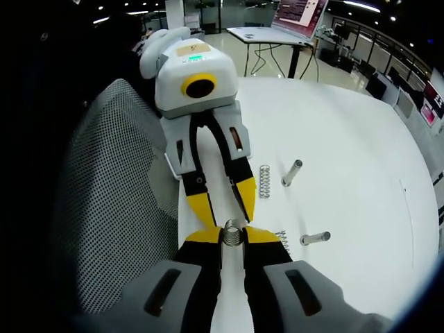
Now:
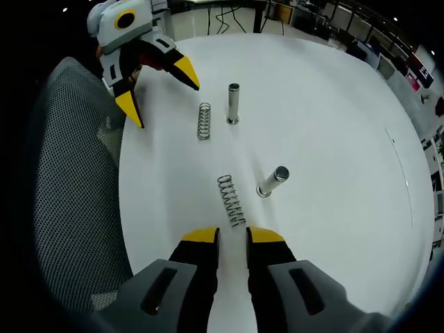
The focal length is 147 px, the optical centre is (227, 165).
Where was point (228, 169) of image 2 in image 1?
[283, 225]
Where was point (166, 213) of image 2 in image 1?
[231, 256]
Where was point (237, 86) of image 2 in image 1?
[300, 163]
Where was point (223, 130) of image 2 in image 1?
[279, 189]
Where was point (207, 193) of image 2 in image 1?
hidden
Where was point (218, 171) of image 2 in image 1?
[276, 226]
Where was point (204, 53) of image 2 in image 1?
[252, 100]
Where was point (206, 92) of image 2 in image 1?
[262, 150]
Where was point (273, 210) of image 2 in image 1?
[310, 254]
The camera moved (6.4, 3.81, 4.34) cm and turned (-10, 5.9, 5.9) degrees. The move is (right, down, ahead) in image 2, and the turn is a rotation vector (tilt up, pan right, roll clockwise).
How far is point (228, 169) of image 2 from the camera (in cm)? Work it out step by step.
Match in image 1: (283, 225)
Lens distortion: too large to triangulate
Depth ≈ 16.2 cm
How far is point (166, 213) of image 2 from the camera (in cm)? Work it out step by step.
Match in image 1: (231, 256)
Lens distortion: too large to triangulate
Depth ≈ 14.4 cm
